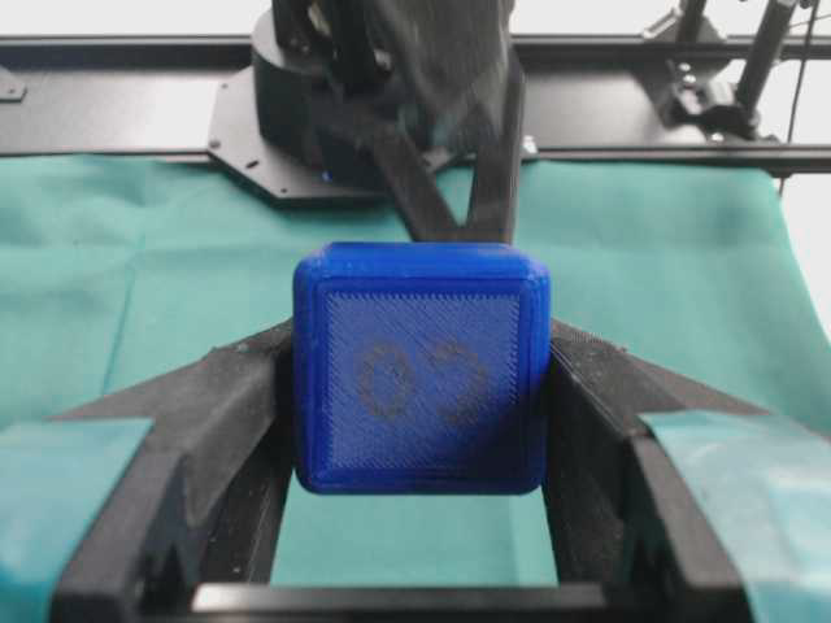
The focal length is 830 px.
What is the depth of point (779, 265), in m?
0.573
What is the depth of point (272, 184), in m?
0.583
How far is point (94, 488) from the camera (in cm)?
8.9
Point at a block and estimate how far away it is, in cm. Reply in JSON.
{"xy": [420, 371], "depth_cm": 12.7}
